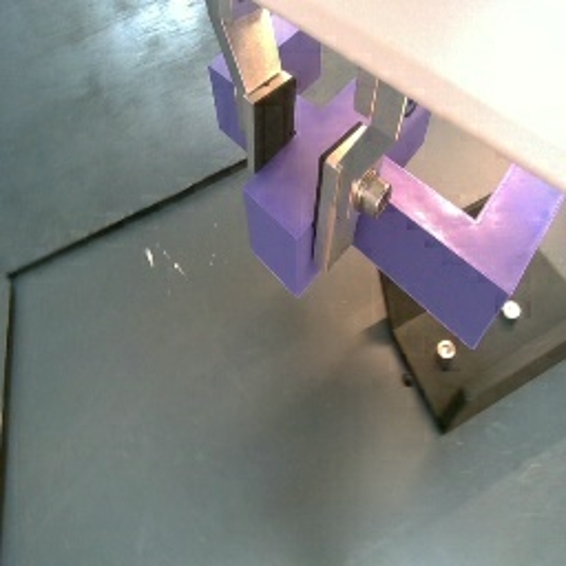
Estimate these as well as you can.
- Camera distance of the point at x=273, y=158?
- around 15.8 centimetres
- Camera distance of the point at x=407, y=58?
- around 6.7 centimetres
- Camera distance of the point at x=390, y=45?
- around 6.8 centimetres
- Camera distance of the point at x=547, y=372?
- around 22.2 centimetres
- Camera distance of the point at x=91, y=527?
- around 21.5 centimetres
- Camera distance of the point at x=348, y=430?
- around 22.2 centimetres
